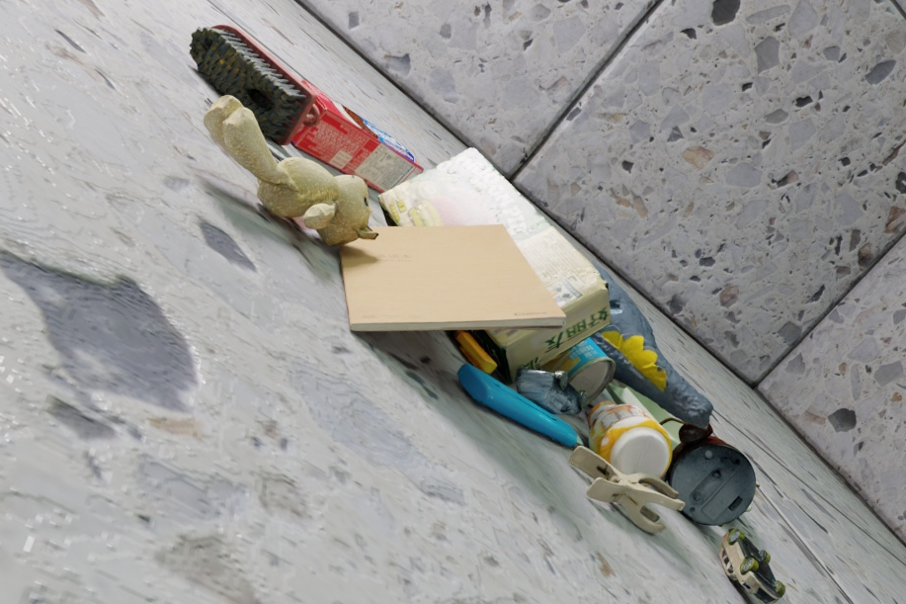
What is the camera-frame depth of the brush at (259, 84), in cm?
91.3
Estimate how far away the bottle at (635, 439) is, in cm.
79.8
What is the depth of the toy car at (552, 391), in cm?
78.1
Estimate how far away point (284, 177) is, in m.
0.65
